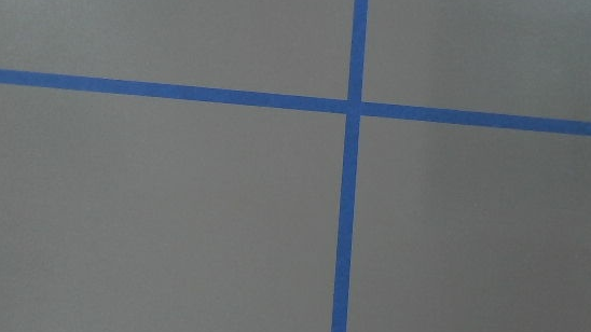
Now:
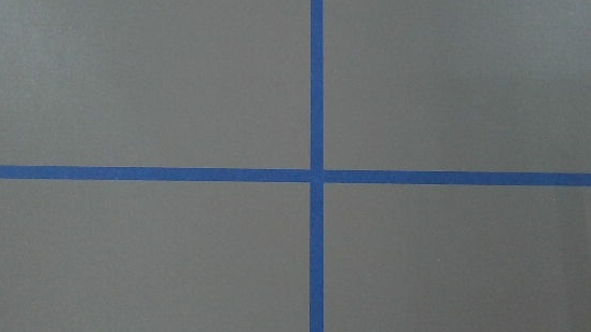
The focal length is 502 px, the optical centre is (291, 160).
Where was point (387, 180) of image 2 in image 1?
[428, 118]
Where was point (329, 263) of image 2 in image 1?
[360, 200]
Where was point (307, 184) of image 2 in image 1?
[343, 116]
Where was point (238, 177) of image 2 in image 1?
[270, 102]
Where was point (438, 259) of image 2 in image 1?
[475, 204]
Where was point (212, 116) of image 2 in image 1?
[245, 35]
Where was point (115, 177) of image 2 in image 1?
[137, 92]
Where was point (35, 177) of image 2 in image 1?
[49, 86]
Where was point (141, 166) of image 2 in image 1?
[166, 83]
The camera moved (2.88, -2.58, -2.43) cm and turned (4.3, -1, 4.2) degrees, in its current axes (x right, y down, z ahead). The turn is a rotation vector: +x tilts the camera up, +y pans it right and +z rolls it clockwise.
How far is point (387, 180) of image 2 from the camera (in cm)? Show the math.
Match in image 1: (428, 118)
Lens distortion: small
With the camera's turn undone = (428, 118) rotated by (-4.3, 1, -4.2) degrees = (435, 145)
Disparity in x = 435 - 387 = 48 px
Pixels from centre = 435 - 291 = 144 px
Depth = (focal length * move right - pixels from centre * move ahead) / disparity = (502 * 2.88 - 144 * (-2.43)) / 48 = (1445.76 - (-349.92)) / 48 = 1795.68 / 48 = 37.4 cm
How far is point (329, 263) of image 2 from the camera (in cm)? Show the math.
Match in image 1: (360, 200)
Lens distortion: small
With the camera's turn undone = (360, 200) rotated by (-4.3, 1, -4.2) degrees = (374, 233)
Disparity in x = 374 - 329 = 45 px
Pixels from centre = 374 - 291 = 83 px
Depth = (focal length * move right - pixels from centre * move ahead) / disparity = (502 * 2.88 - 83 * (-2.43)) / 45 = (1445.76 - (-201.69)) / 45 = 1647.45 / 45 = 36.6 cm
